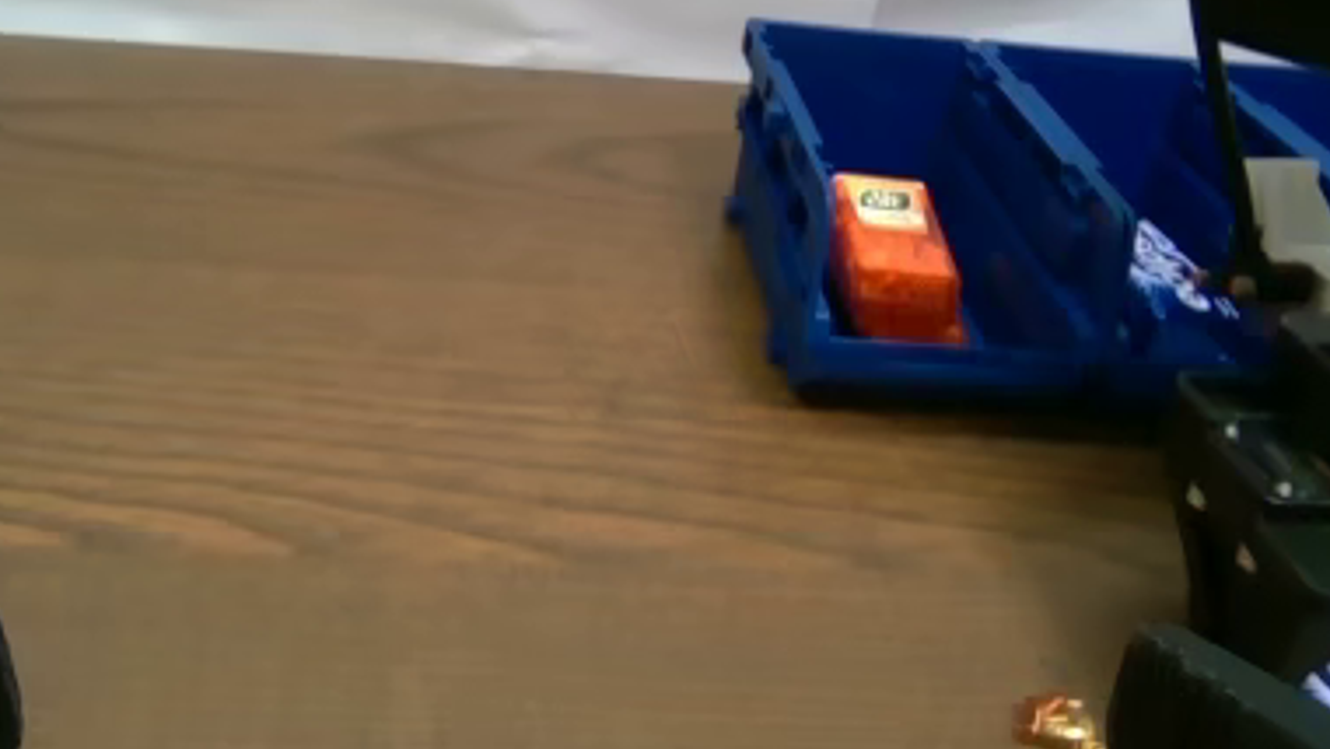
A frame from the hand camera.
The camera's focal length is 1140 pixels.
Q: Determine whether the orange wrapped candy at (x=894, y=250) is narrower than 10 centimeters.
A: yes
